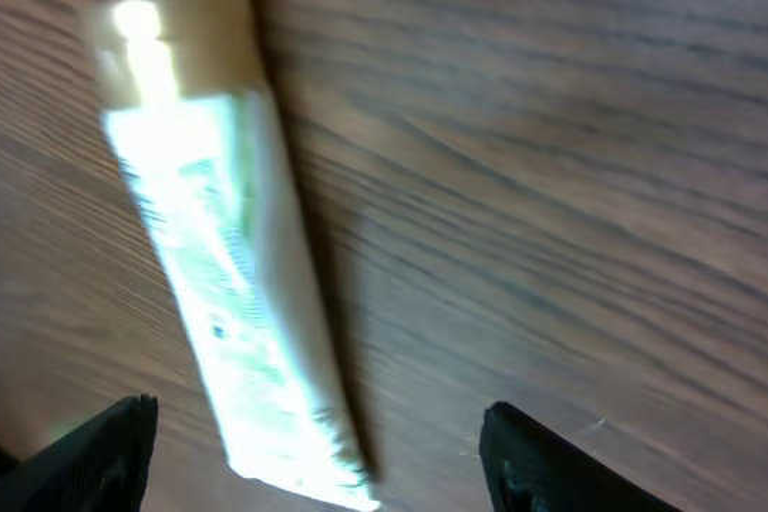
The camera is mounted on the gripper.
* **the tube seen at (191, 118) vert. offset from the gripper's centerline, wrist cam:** 5.2 cm up
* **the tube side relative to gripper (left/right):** left
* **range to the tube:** 12.8 cm
